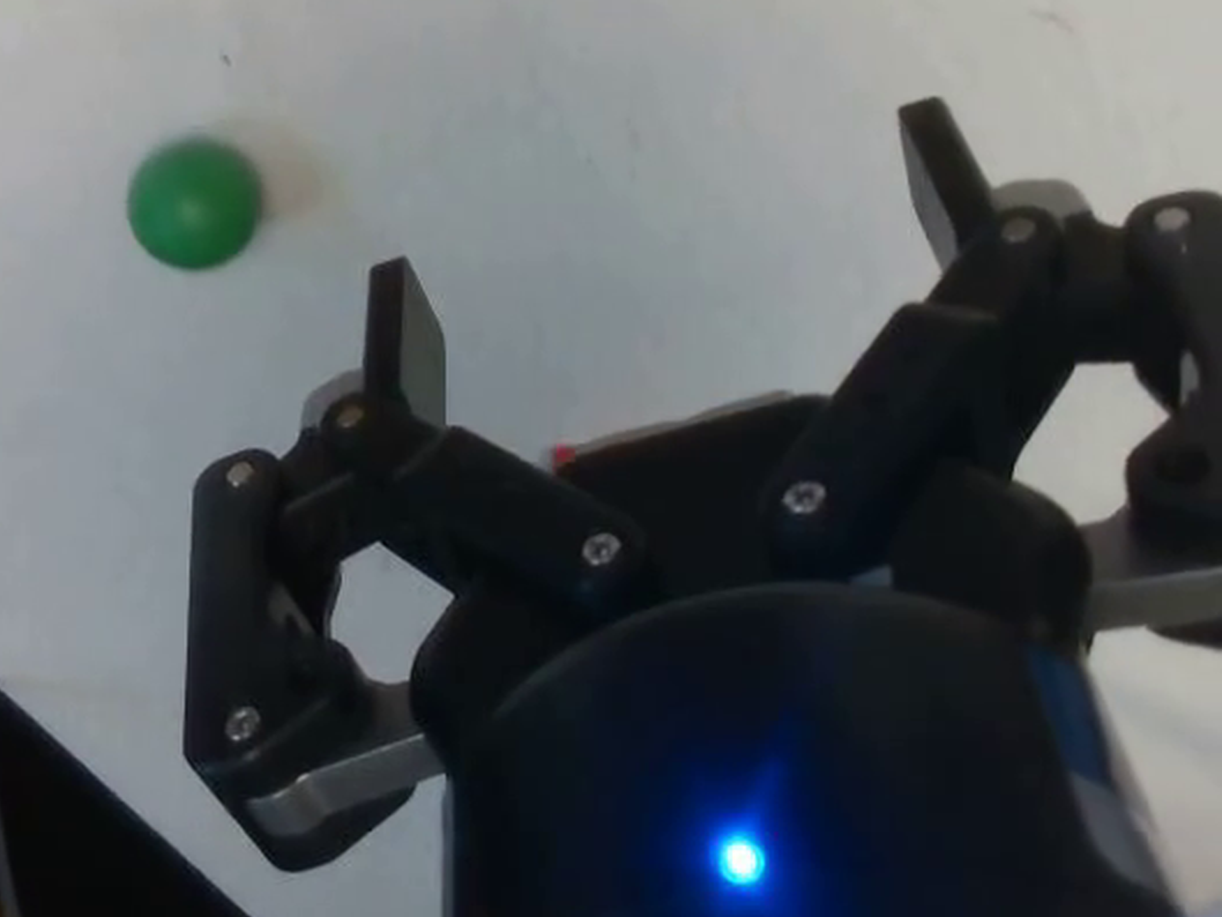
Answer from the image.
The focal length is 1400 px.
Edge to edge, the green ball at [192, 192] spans 4 centimeters.
